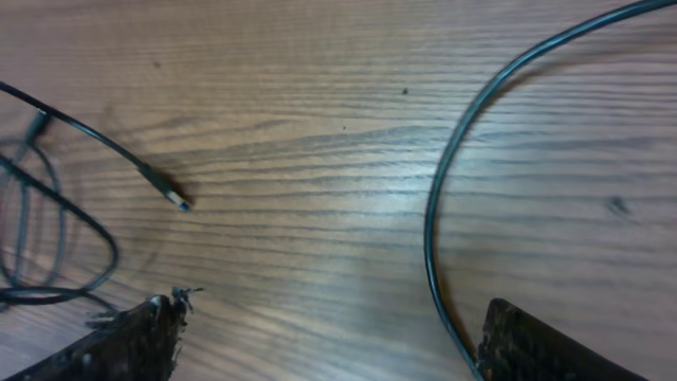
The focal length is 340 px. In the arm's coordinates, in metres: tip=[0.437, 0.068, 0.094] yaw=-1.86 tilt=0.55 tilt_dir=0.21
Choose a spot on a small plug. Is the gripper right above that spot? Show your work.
Small plug: pixel (153, 176)
Spot straight below the gripper: (388, 260)
Offset right in the image: about -0.163 m
Offset up in the image: about 0.051 m
Image right, in the arm's axes = (cos(yaw), sin(yaw)) = (cos(-1.86), sin(-1.86)) = (-0.285, -0.958)
Image up, in the arm's axes = (-sin(yaw), cos(yaw)) = (0.958, -0.285)
Move = offset right * image right + offset up * image up = -0.163 * (-0.285, -0.958) + 0.051 * (0.958, -0.285) = (0.095, 0.142) m
Target = tip + move = (0.437, 0.068) + (0.095, 0.142) = (0.532, 0.210) m
Distance to move = sqrt(0.095^2 + 0.142^2) = 0.171 m
Lined up (within 0.02 m)? 0.171 >= 0.02, so no
